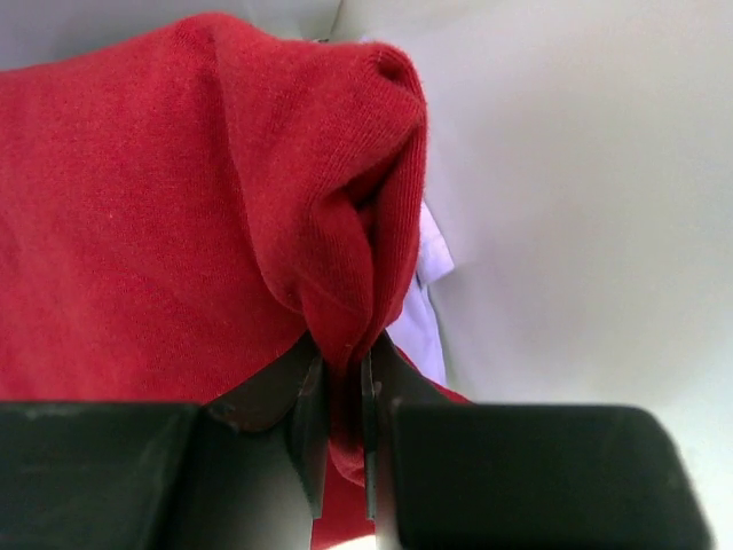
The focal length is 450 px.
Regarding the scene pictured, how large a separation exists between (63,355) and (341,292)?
16.6cm

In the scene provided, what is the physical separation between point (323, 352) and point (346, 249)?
27 millimetres

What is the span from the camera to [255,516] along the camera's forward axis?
0.059 metres

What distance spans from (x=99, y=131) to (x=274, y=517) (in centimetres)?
16.4

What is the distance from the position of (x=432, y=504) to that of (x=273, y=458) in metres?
0.030

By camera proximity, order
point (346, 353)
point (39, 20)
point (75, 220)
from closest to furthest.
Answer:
point (346, 353)
point (75, 220)
point (39, 20)

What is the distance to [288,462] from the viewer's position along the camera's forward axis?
6.7cm

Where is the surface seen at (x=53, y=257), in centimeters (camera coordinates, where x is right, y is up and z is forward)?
(-13.9, 1.1, 19.7)

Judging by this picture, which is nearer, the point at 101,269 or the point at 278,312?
the point at 278,312

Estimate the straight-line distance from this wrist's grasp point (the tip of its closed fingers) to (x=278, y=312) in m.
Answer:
0.028

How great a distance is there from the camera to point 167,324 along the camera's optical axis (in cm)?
17.7

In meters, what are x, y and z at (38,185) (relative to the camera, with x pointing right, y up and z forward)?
(-0.138, 0.041, 0.187)

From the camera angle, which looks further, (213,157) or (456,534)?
(213,157)

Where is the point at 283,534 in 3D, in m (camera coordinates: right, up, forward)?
(-0.014, -0.042, 0.074)

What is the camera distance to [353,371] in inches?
4.61

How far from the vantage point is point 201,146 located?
6.26 inches

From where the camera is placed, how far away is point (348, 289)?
11.2 cm

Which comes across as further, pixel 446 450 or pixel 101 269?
pixel 101 269

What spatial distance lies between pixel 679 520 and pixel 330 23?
1.043 ft

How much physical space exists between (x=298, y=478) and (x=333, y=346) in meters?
0.044

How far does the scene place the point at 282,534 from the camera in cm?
7.3

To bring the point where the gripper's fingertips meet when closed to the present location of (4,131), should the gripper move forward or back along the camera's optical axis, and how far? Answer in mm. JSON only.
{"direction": "forward", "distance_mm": 40}

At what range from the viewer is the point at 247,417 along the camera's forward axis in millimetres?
72

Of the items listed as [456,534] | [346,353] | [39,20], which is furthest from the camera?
[39,20]

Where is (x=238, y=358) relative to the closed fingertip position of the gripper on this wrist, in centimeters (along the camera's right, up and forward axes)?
(-4.3, -1.3, 2.3)

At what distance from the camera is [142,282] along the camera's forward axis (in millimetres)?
177

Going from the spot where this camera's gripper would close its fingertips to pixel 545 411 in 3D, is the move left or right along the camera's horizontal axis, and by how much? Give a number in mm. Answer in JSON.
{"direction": "right", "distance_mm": 20}
